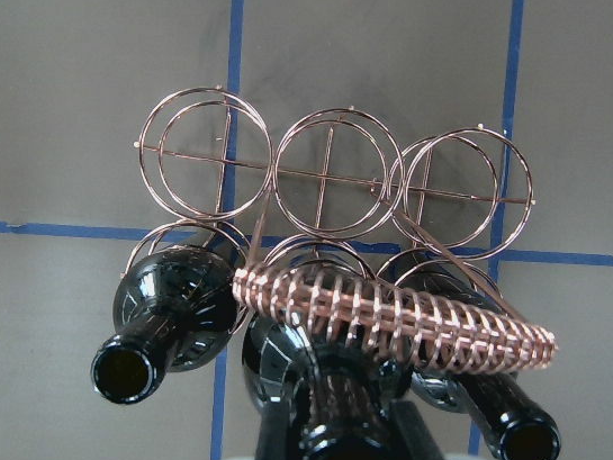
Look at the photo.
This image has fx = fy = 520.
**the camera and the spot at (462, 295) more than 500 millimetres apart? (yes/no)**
no

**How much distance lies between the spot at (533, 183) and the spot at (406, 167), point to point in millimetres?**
114 millimetres

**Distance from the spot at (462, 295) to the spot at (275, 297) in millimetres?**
209 millimetres

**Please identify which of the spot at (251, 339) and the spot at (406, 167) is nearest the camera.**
the spot at (251, 339)

